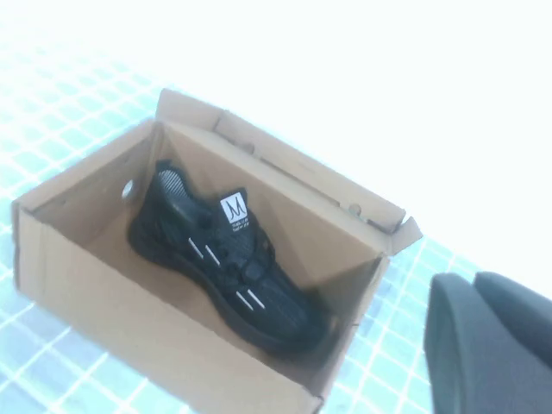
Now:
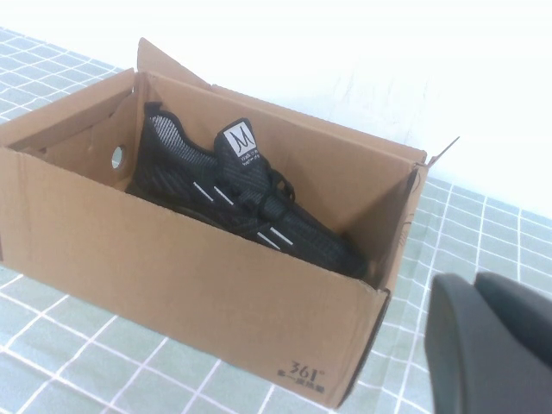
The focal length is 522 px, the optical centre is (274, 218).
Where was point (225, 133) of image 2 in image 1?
[222, 201]
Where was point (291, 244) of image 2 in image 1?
[263, 307]
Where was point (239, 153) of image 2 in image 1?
[231, 220]
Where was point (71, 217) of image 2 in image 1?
[79, 281]
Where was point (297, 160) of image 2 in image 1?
[283, 225]
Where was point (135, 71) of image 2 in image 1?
[153, 119]
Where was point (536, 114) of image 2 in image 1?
[508, 197]
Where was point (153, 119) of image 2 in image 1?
[162, 173]
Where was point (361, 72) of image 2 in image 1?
[360, 129]
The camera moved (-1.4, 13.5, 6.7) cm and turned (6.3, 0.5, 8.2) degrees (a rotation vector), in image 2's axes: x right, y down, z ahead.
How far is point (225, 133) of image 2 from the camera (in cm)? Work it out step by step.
In image 1: (222, 201)
Lens distortion: small
Corrected for the turn = (222, 201) rotated by (-6.3, -0.5, -8.2) degrees = (219, 266)
Parallax in y = 266 - 133 = 133 px
Pixels from centre = 266 - 218 = 48 px
Depth = (focal length * move down - pixels from centre * move ahead) / parallax = (522 * 13.5 - 48 * 6.7) / 133 = (7047 - 321.6) / 133 = 6725.4 / 133 = 50.6 cm
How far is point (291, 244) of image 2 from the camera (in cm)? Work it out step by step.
In image 1: (263, 307)
Lens distortion: small
Corrected for the turn = (263, 307) rotated by (-6.3, -0.5, -8.2) degrees = (275, 368)
Parallax in y = 368 - 244 = 124 px
Pixels from centre = 368 - 218 = 150 px
Depth = (focal length * move down - pixels from centre * move ahead) / parallax = (522 * 13.5 - 150 * 6.7) / 124 = (7047 - 1005) / 124 = 6042 / 124 = 48.7 cm
